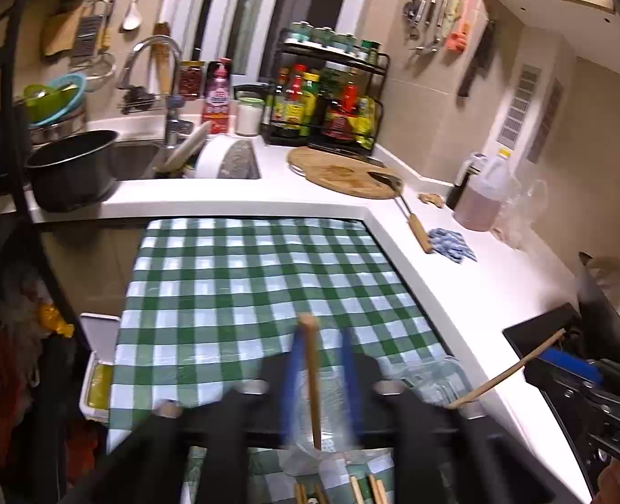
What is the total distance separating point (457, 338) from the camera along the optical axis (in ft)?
1.210

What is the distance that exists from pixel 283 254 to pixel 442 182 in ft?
1.892

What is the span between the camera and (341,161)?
0.820 meters

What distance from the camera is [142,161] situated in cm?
69.6

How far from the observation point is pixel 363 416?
0.223 feet

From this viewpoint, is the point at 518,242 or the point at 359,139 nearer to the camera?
the point at 518,242

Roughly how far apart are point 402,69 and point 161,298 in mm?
994

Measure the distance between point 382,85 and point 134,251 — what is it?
0.991 meters

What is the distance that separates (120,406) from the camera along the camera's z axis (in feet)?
0.764

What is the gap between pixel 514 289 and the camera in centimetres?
50.1

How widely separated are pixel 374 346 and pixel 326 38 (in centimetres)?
92.4

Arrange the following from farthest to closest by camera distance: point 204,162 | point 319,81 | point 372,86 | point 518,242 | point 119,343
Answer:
point 372,86 > point 319,81 > point 518,242 > point 204,162 > point 119,343

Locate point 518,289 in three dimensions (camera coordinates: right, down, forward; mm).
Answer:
(474, 82, 502)

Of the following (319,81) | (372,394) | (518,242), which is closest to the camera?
(372,394)

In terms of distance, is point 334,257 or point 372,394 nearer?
point 372,394

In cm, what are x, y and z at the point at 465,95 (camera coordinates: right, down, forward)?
(42.8, -44.7, 60.4)

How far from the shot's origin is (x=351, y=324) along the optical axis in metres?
0.415

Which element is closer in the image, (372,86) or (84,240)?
(84,240)

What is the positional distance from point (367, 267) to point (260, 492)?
43.5cm

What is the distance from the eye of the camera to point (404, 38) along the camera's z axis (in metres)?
0.749

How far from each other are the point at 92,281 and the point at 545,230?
1340 millimetres

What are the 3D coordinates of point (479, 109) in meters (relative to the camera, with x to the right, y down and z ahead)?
(0.503, -0.437, 0.645)

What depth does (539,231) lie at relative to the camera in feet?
2.248
